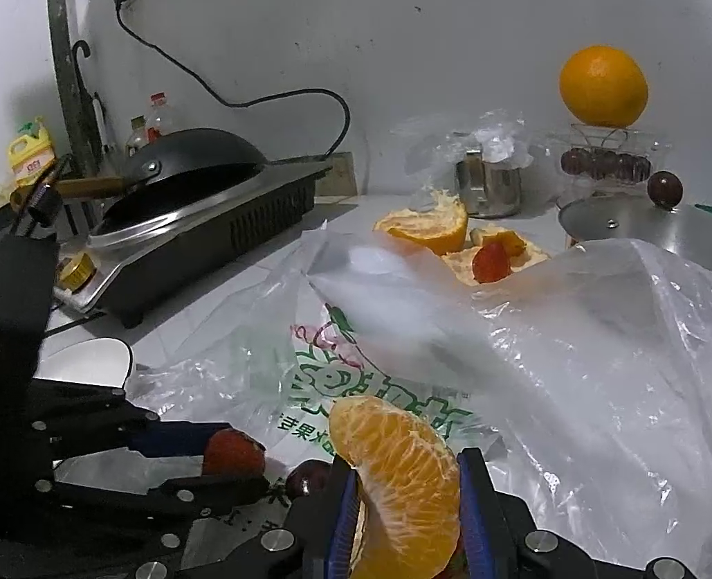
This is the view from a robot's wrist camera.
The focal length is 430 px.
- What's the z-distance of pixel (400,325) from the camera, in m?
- 0.198 m, roughly.
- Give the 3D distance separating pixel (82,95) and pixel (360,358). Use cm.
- 128.2 cm
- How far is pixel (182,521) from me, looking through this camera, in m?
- Pixel (182,521) sits about 0.141 m away.
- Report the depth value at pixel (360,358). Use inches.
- About 8.8 in.
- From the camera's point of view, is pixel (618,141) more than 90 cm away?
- No
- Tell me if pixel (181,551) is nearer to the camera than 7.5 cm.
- No
